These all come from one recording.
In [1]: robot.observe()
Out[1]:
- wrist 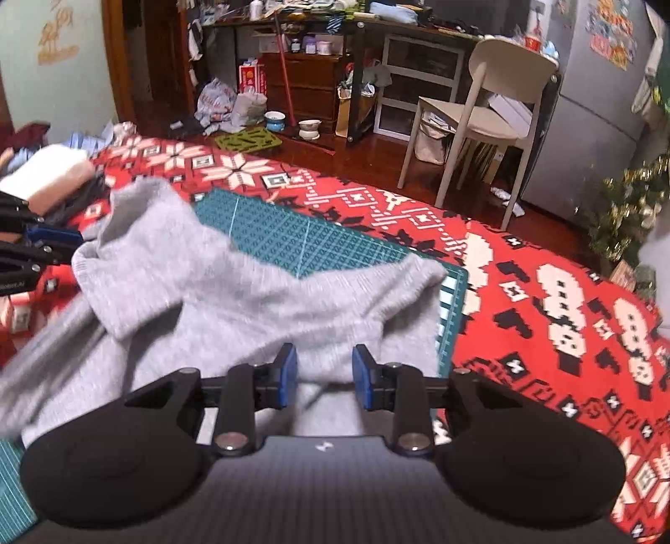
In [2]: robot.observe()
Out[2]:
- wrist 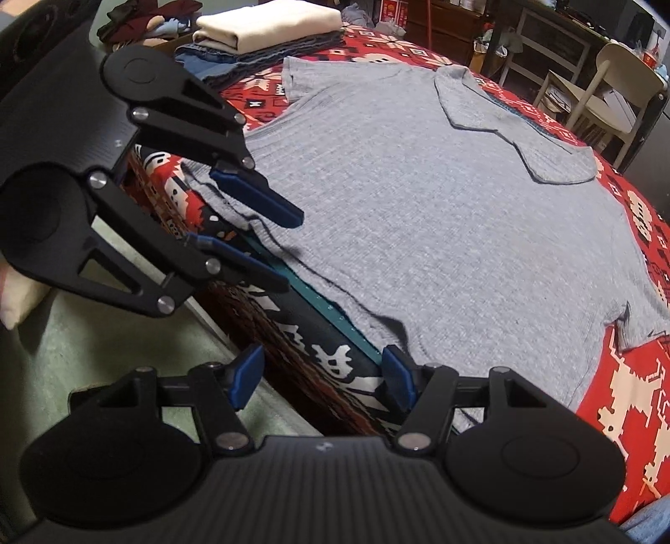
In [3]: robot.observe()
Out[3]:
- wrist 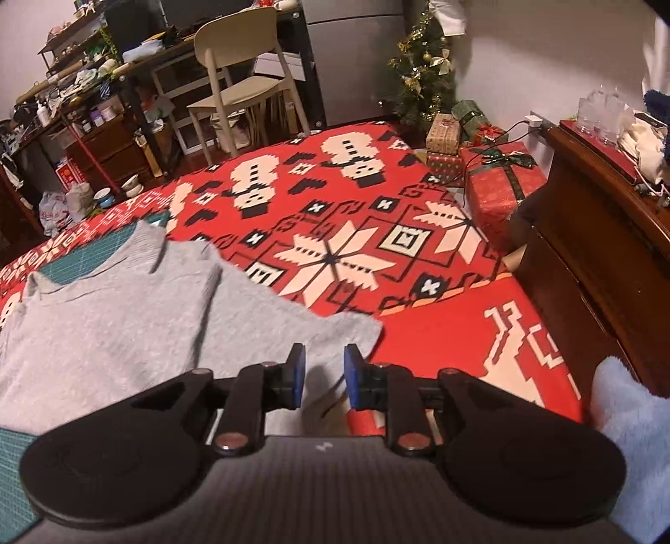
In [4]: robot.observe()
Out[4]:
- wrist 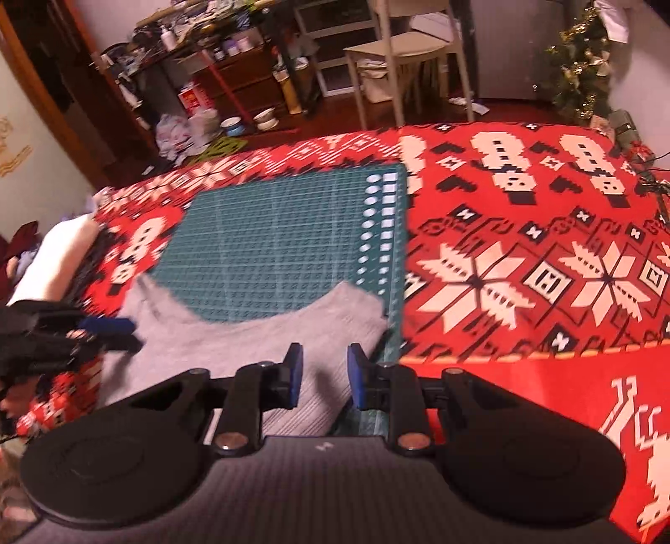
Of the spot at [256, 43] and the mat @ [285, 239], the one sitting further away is the spot at [256, 43].
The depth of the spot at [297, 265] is 11.2 in.
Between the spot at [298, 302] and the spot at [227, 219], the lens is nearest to the spot at [298, 302].
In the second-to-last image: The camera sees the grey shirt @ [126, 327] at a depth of 9.5 in.
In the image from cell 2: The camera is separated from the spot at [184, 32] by 35.8 in.
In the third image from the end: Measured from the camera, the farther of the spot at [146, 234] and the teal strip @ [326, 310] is the teal strip @ [326, 310].
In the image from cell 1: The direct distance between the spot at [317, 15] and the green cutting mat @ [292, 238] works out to 64.3 in.
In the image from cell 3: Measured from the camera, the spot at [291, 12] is 42.5 in away.
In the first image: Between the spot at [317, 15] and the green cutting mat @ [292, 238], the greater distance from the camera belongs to the spot at [317, 15].
